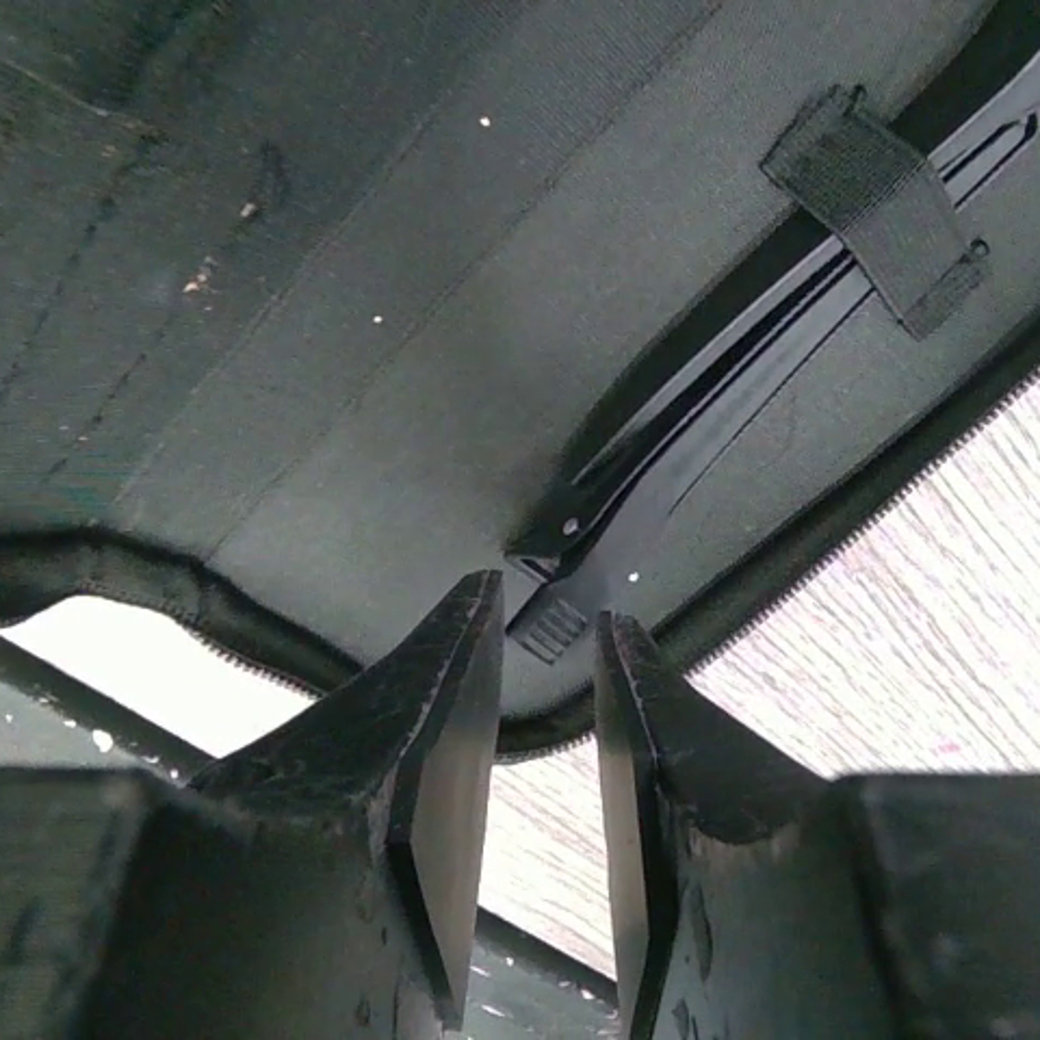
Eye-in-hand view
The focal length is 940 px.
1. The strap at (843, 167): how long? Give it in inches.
1.6 in
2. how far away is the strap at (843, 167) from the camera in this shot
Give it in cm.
14.5 cm
